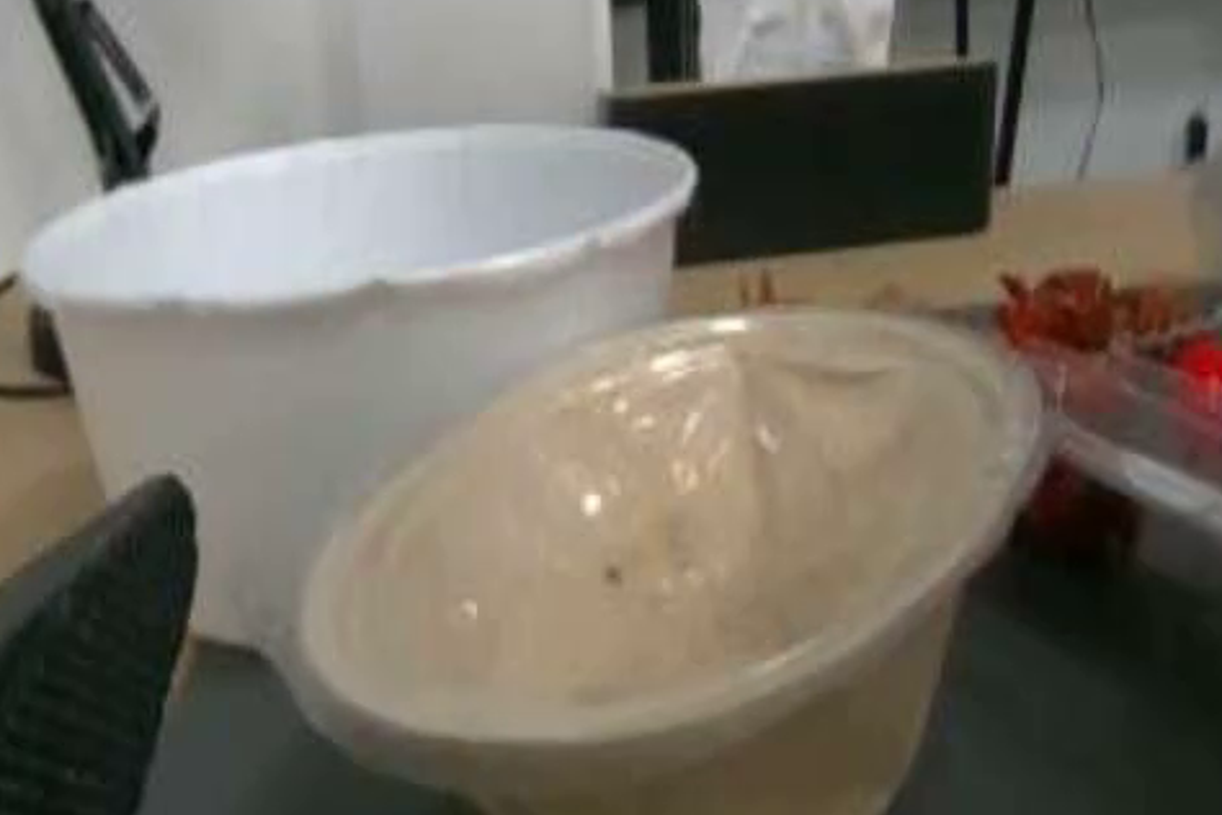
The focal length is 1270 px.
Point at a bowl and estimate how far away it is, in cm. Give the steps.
Pixel: (640, 617)
Edge pixels: (491, 410), (919, 737)
Apparent span = sqrt((919 - 491)**2 + (737 - 410)**2) = 539 px
Real span ~ 12.4 cm
Depth = focal length * real span / apparent span = 1270 * 12.4 / 539 = 29.2 cm
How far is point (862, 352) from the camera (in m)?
0.353
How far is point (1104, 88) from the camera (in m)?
2.891
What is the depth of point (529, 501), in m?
0.316
